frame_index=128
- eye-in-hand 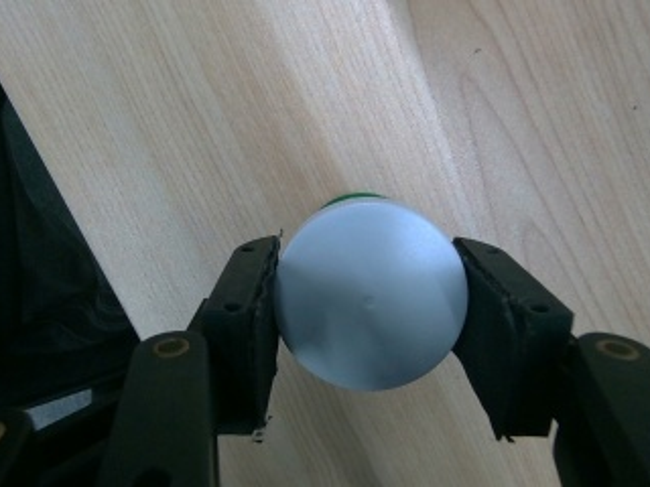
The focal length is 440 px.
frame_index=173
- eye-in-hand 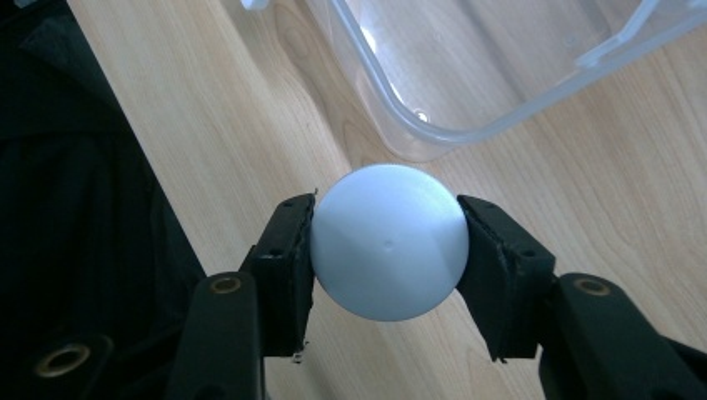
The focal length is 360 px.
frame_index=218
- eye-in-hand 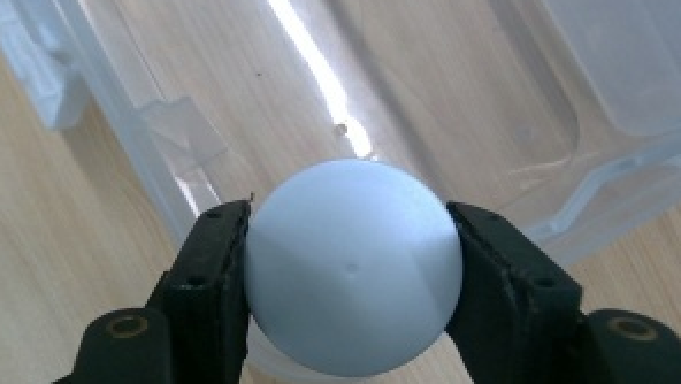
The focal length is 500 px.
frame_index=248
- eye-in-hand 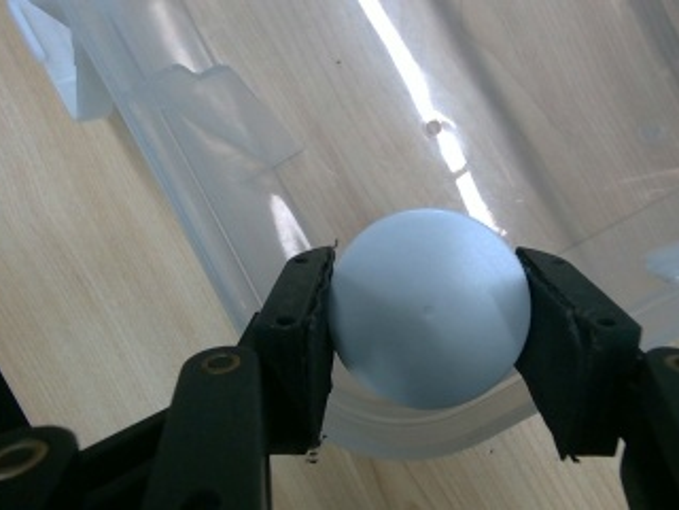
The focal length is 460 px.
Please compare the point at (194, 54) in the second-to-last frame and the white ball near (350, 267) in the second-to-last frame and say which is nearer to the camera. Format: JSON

{"estimate": "white ball near (350, 267) in the second-to-last frame"}

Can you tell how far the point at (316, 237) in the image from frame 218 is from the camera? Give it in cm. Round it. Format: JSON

{"estimate_cm": 8}

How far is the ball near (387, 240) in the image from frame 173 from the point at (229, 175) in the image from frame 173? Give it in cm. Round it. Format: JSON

{"estimate_cm": 19}

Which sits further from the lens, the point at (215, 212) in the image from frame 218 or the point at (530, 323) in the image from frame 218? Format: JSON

{"estimate": "point at (215, 212) in the image from frame 218"}

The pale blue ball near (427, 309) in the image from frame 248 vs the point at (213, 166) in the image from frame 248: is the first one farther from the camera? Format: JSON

{"estimate": false}

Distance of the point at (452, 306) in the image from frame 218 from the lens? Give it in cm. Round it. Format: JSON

{"estimate_cm": 9}

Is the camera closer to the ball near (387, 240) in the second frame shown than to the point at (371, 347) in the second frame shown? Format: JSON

{"estimate": true}

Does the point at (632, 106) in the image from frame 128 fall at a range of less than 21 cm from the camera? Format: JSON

{"estimate": true}

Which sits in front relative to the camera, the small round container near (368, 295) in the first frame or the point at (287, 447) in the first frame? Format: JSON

{"estimate": "small round container near (368, 295) in the first frame"}

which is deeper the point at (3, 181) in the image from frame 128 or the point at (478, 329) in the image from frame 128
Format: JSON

{"estimate": "point at (3, 181) in the image from frame 128"}

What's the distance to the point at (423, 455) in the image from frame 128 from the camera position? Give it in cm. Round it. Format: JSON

{"estimate_cm": 15}

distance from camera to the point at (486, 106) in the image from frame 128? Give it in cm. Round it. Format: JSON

{"estimate_cm": 13}

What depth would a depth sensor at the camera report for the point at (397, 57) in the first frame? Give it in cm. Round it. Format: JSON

{"estimate_cm": 13}

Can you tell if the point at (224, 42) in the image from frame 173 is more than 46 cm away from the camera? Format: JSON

{"estimate": false}

